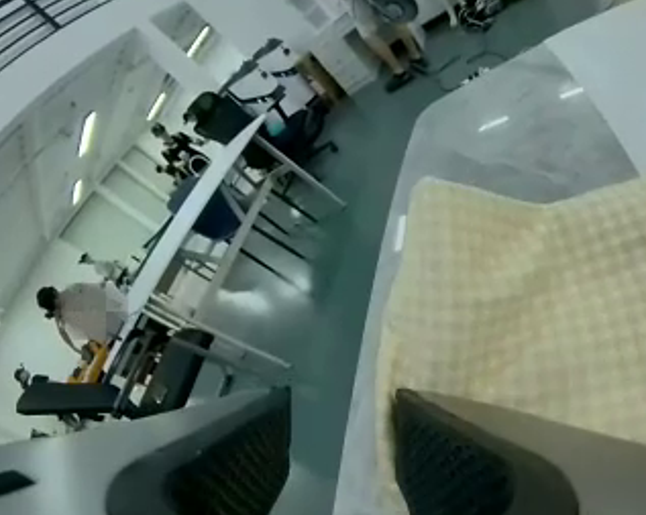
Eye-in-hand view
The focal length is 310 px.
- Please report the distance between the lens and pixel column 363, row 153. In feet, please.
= 7.2
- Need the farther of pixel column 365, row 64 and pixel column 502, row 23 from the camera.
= pixel column 365, row 64
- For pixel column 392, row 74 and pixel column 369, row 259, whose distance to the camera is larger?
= pixel column 392, row 74
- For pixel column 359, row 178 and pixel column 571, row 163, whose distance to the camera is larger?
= pixel column 359, row 178
